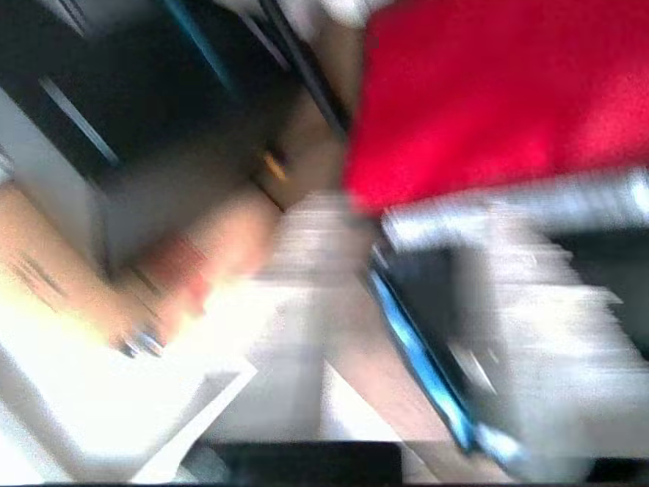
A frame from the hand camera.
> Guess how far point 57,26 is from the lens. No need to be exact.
About 40cm from the camera.
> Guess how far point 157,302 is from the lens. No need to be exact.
About 61cm from the camera.
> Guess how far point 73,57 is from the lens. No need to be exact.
About 40cm from the camera.
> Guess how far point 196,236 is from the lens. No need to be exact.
About 65cm from the camera.
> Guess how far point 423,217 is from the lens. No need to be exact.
About 30cm from the camera.
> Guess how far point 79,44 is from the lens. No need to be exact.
About 41cm from the camera.
